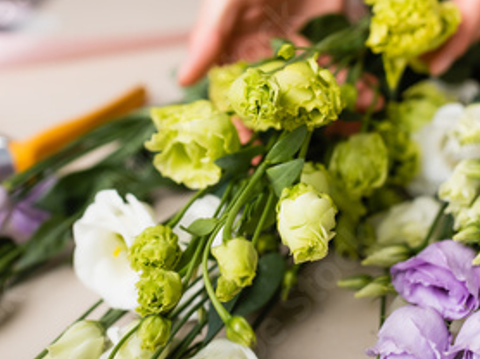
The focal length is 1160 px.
Q1. What distance is the yellow tool handle at (73,130) from the camera at? A rough figure will do.
A1. That's 67 cm.

Q2. Length of the straight line joining the yellow tool handle at (73,130) and the white eustoma flower at (111,247)? A rough figure will do.
A2. approx 14 cm

